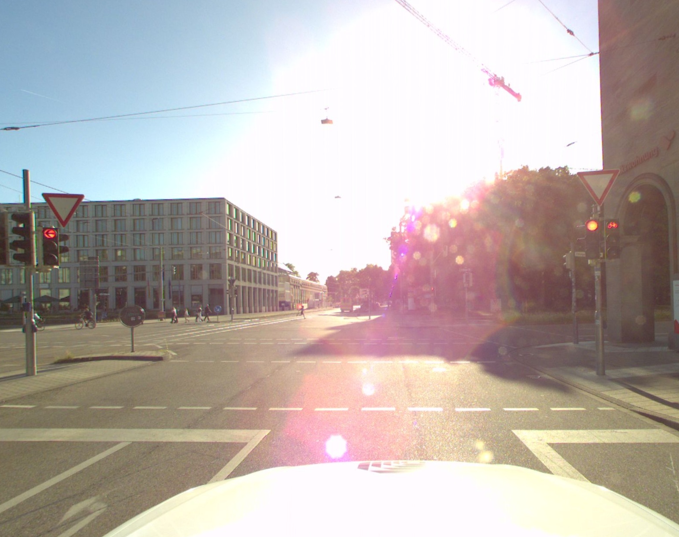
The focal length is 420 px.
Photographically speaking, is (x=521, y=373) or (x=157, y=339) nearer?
(x=521, y=373)

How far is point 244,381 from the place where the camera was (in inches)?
338

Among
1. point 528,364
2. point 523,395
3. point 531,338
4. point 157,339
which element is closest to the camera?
point 523,395

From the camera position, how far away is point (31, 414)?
655cm

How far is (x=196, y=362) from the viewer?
1179 cm

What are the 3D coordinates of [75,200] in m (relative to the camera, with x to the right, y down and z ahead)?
(-5.73, -1.41, 10.08)

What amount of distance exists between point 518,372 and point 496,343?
20.8 feet

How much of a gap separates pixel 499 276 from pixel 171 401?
42.1 meters

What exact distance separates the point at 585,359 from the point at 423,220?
142 ft

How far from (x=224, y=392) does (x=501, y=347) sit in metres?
9.83

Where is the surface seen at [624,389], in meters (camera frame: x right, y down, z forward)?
(4.89, 2.04, 6.56)

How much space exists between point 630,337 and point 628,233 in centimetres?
334

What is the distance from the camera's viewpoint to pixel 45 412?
656 cm

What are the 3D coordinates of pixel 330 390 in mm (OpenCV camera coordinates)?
(-145, 2222, 7641)

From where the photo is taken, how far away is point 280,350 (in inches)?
559

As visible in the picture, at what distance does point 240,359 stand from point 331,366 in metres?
3.08

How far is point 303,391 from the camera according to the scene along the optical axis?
24.8 feet

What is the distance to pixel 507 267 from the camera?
4041 cm

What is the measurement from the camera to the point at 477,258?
4186 cm

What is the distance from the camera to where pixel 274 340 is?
717 inches

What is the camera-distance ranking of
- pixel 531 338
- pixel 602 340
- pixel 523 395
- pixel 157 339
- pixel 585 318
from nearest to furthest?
pixel 523 395 → pixel 602 340 → pixel 531 338 → pixel 157 339 → pixel 585 318

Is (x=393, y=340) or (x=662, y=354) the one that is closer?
(x=662, y=354)

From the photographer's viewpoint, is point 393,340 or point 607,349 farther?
point 393,340
